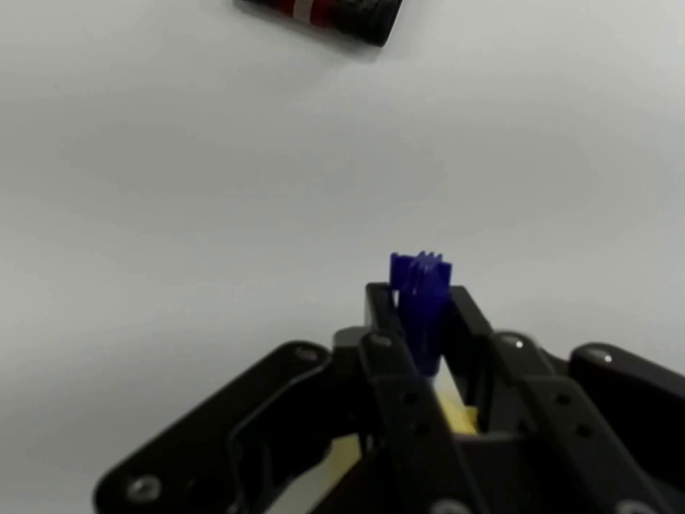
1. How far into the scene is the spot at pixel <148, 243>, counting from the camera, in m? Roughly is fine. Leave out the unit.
0.29
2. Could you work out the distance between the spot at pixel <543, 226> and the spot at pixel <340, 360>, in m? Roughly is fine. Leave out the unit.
0.21
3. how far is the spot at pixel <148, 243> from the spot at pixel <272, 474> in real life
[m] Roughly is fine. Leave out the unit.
0.22
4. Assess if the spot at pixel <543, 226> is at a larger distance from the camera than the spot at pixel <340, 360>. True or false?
true
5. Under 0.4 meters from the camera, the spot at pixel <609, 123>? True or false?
true
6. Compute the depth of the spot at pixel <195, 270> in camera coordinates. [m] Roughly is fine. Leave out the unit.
0.30
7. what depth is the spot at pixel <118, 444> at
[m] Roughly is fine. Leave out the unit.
0.30
